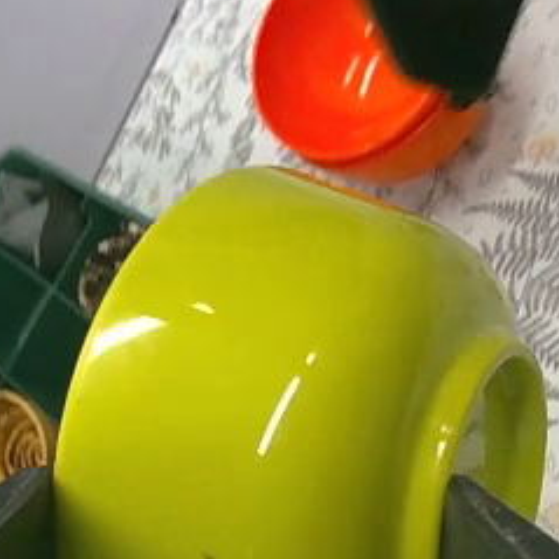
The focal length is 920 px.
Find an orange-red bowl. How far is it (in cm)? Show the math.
Position in the image: (335, 99)
Opposite edges: (272, 5), (425, 172)
Apparent size = sqrt((425 - 272)^2 + (172 - 5)^2) = 226 px
True size ≈ 11.6 cm
Depth = focal length * true size / apparent size = 920 * 11.6 / 226 = 47.2 cm
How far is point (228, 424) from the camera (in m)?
0.132
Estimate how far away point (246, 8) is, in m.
0.626
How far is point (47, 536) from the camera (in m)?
0.142
